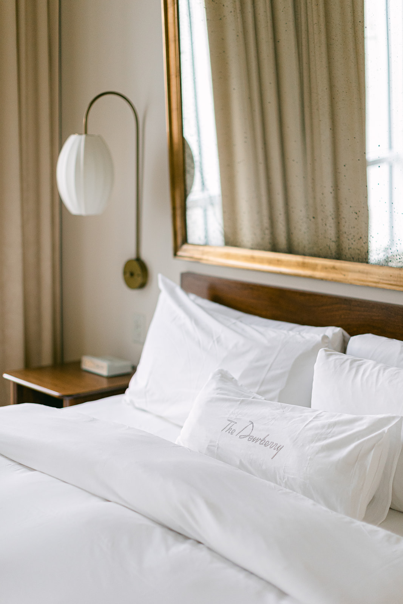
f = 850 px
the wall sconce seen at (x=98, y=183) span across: 0.29 metres
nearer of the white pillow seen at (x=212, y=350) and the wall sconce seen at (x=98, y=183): The white pillow
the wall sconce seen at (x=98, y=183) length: 0.68 metres
